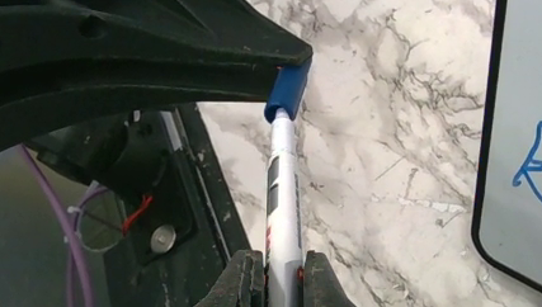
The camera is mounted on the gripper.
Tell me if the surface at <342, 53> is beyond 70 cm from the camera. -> No
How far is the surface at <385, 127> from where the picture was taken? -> About 46.0 cm
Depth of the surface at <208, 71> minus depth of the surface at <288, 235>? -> About 6.5 cm
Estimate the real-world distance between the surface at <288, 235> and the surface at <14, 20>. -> About 10.9 cm
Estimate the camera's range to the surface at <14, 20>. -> About 17.9 cm
